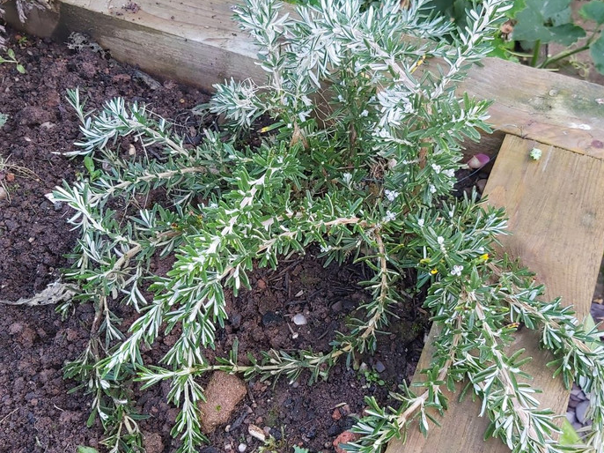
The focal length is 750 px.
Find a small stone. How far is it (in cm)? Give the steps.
Pixel: (220, 400)
Edge pixels: (203, 432), (233, 375)
Size in the image = sqrt((233 - 203)^2 + (432 - 375)^2) = 64 px
Actual size ≈ 6.0 cm
Distance from the camera = focal length * actual size / size in the image = 750 * 6.0 / 64 = 70.3 cm
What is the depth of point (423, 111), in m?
0.624
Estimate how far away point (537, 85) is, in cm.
77.4
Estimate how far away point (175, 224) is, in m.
0.694
